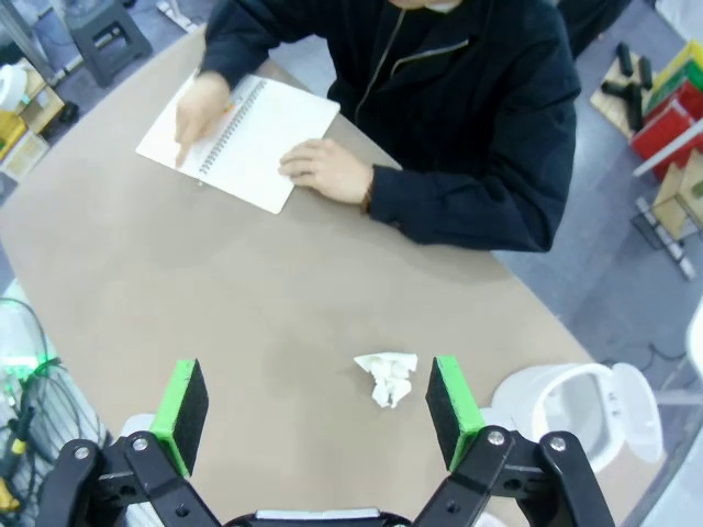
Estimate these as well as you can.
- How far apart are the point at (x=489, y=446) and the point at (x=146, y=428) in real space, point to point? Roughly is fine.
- 9 cm
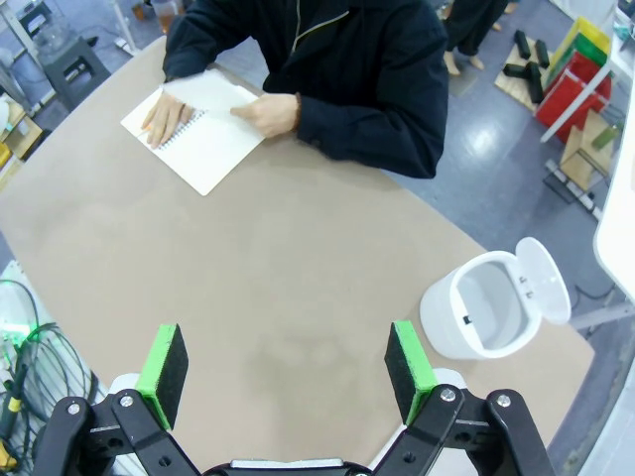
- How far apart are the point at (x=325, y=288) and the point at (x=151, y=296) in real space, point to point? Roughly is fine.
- 29 cm
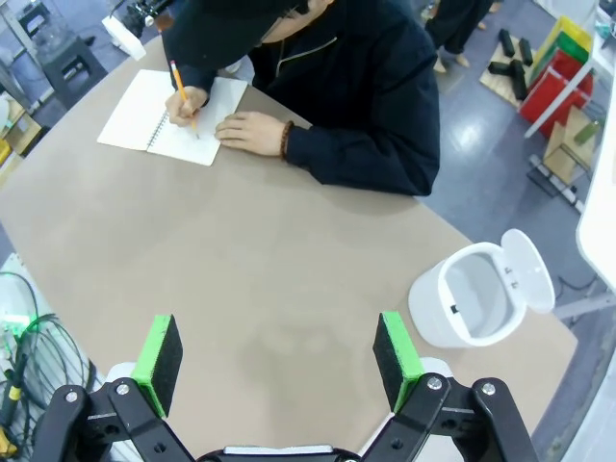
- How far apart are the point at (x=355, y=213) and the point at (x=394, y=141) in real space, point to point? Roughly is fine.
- 14 cm
